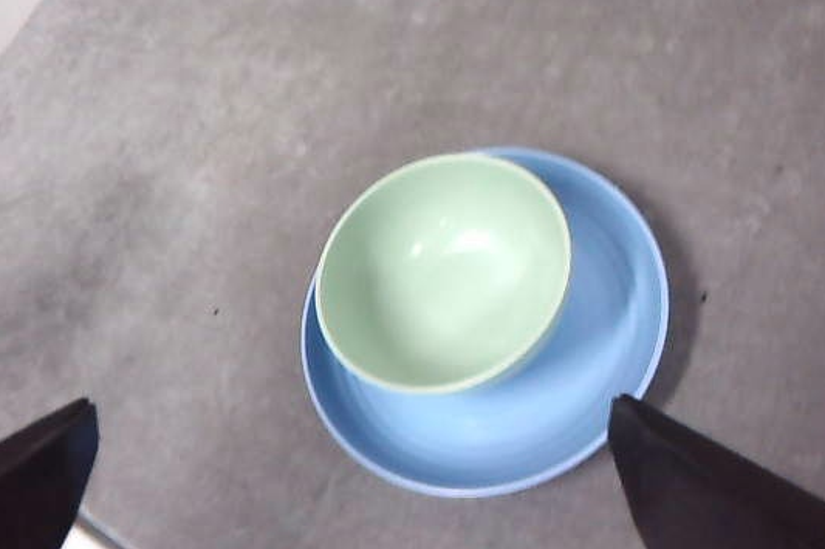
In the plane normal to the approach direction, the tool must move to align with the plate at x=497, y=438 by 0.073 m right and 0.146 m down.
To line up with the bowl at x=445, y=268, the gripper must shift right.
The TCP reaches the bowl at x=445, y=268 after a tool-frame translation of 0.055 m right, 0.087 m down and 0.279 m forward.
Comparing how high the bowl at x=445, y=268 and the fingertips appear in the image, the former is higher.
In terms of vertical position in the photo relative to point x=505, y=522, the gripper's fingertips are further up.
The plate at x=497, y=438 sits 0.357 m from the camera.
